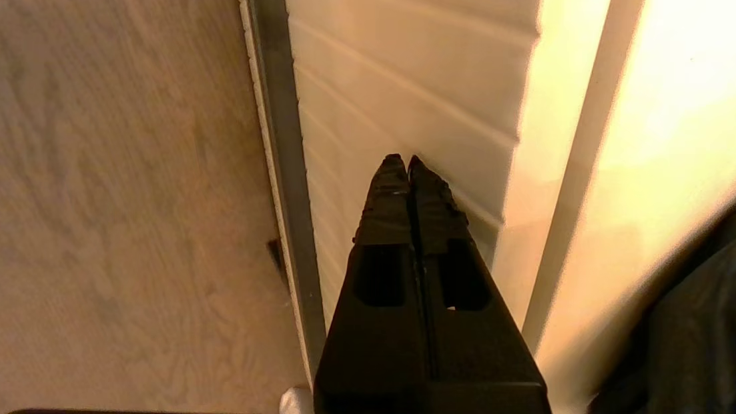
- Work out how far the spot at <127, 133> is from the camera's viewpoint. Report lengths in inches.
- About 17.0 inches
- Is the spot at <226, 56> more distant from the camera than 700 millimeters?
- Nope
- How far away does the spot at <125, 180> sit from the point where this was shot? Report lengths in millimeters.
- About 457 millimeters
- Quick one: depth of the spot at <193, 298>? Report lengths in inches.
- About 22.8 inches
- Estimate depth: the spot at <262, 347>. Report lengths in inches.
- About 27.3 inches
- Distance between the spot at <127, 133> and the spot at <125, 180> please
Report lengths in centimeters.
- About 5.5 centimeters
